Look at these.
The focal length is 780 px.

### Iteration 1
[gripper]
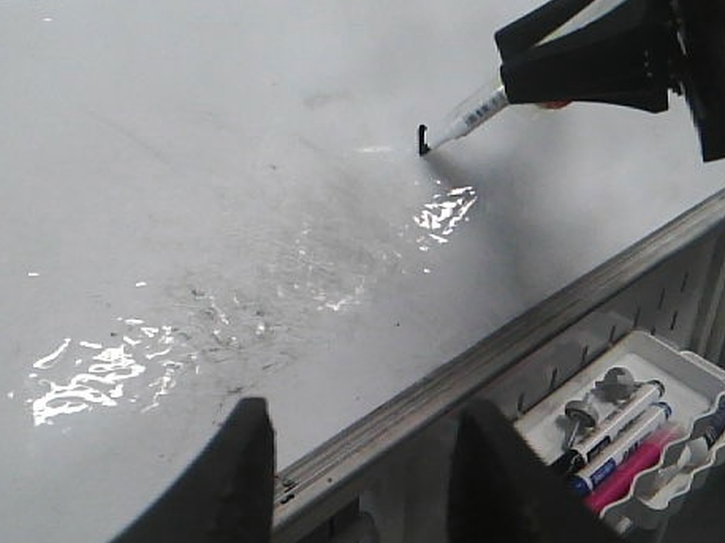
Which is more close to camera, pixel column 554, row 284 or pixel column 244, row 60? pixel column 244, row 60
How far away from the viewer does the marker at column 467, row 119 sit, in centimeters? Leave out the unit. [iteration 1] 40.5
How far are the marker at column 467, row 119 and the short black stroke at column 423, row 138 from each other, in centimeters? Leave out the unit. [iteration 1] 2.6

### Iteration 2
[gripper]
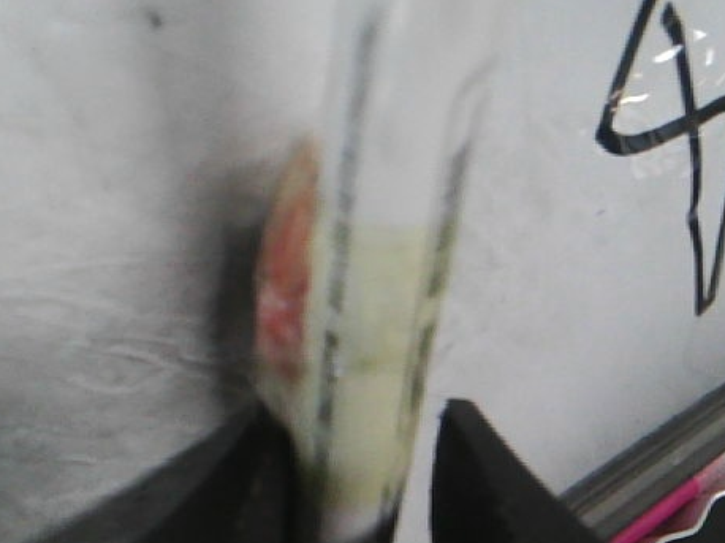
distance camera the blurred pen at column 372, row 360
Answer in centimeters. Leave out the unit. 8.6
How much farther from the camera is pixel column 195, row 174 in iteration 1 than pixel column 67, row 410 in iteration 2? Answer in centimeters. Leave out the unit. 24.5
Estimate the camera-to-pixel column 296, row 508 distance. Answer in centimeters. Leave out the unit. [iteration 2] 9.7
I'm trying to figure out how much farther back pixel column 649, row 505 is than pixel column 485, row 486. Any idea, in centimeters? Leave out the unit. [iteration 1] 47.8
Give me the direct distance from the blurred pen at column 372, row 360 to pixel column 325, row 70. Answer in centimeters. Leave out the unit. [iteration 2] 3.5
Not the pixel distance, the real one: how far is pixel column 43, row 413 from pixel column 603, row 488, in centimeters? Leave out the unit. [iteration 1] 38.6
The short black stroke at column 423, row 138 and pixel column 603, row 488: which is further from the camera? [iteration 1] pixel column 603, row 488
